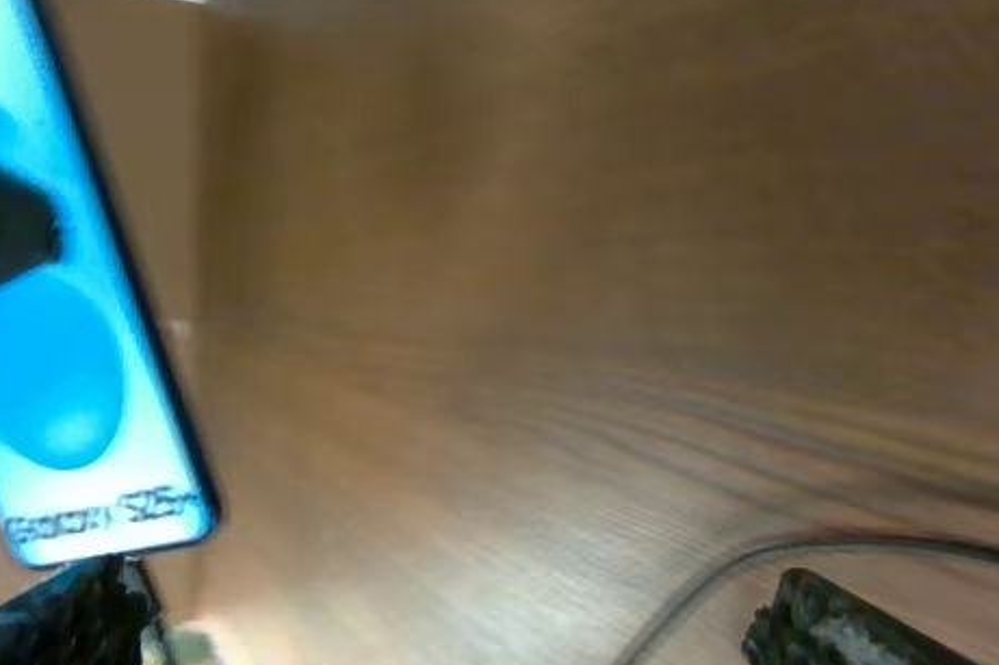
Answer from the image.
Measured from the fingertips, the phone at <50, 356> is 14.1 cm away.
